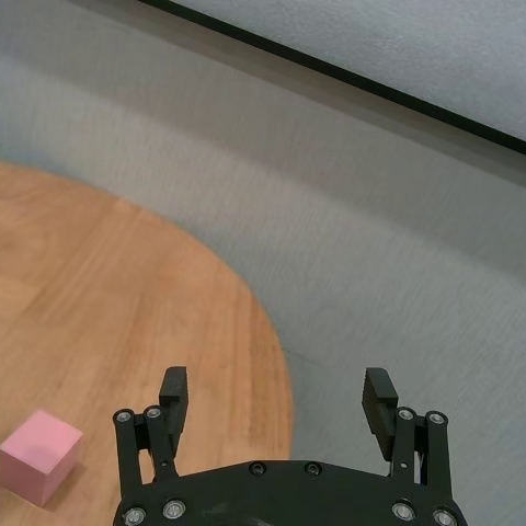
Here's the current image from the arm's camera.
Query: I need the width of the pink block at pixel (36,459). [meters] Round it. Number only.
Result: 0.04
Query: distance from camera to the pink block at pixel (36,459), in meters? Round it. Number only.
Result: 0.22
